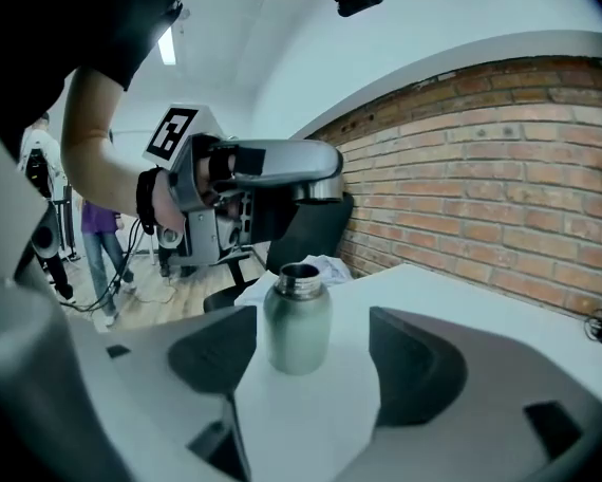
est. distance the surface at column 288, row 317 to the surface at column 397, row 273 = 44.2 cm
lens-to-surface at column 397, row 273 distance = 44.8 cm
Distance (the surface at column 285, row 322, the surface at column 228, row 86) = 410.6 cm
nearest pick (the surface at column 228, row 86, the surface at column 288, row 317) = the surface at column 288, row 317
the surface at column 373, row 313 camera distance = 9.0 cm
